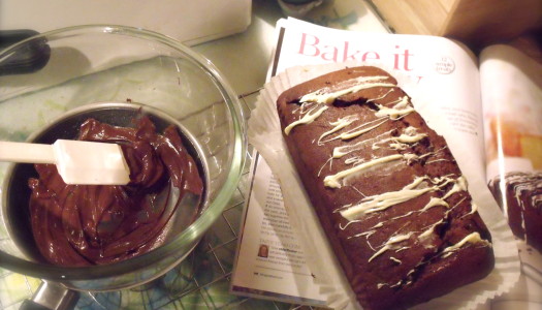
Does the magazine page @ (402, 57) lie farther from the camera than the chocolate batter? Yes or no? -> Yes
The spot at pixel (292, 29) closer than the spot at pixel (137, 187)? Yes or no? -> No
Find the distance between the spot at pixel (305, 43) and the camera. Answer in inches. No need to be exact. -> Approx. 30 inches
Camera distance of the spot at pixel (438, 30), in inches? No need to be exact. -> Approx. 30 inches
